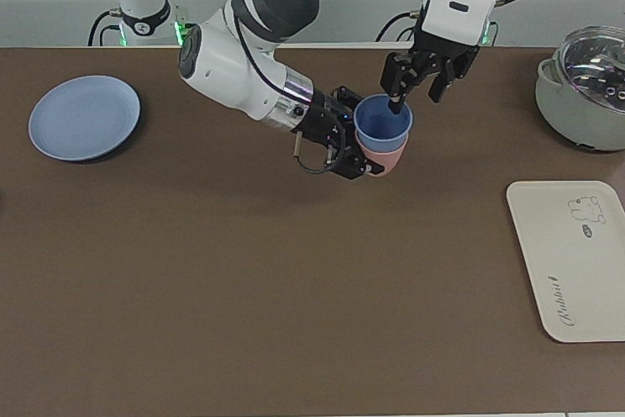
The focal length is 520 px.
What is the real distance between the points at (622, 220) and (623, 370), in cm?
28.3
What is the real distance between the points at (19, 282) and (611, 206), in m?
1.103
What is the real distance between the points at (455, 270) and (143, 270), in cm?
55.8
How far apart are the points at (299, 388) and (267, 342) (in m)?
0.088
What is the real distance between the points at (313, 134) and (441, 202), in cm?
38.4
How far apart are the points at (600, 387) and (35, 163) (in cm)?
109.3
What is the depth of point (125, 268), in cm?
91.5
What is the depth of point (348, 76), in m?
1.201
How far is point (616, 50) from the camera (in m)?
1.013
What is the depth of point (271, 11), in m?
0.648
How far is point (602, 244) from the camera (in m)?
0.954
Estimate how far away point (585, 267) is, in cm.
92.6
